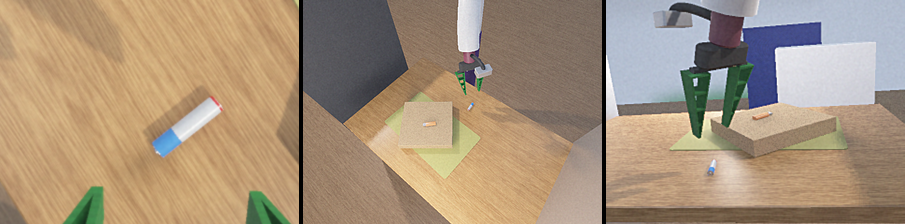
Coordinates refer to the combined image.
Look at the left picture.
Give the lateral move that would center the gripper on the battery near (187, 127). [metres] That's 0.010 metres to the right.
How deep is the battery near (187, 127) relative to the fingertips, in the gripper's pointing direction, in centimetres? Roughly 7.4 centimetres.
